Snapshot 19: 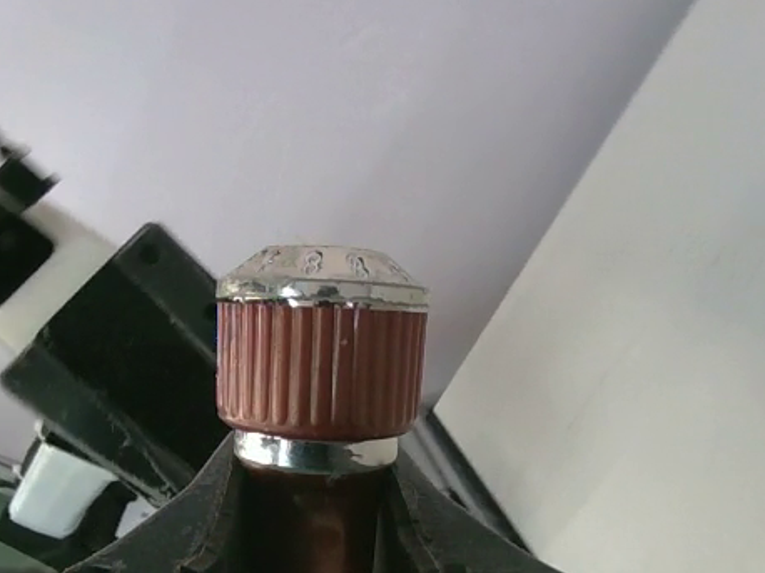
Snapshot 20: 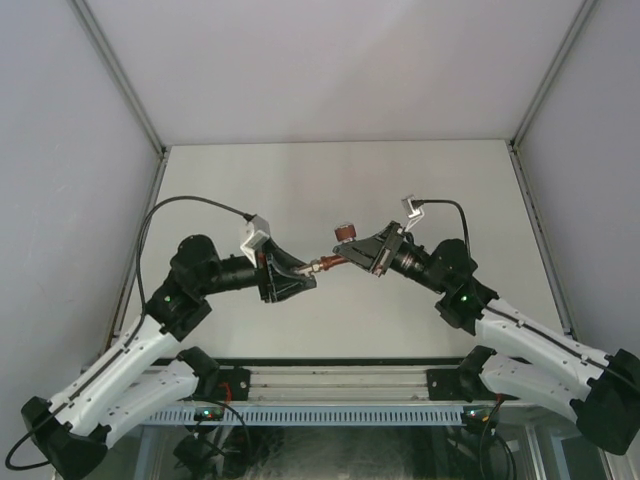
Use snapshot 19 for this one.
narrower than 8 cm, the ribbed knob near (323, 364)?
yes
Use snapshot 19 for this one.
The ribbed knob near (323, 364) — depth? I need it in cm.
10.9 cm
